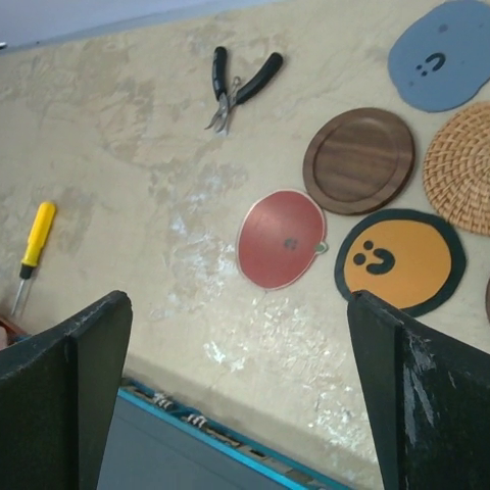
Q: Is moving left what the red coaster at (282, 234) must do to come in line with the stationary gripper?
A: Yes.
Q: Is the robot hand farther right than the black handle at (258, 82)?
A: No.
Q: Would a 38cm advance of the gripper leave its fingertips short of the spot where they're even with the black handle?
A: No.
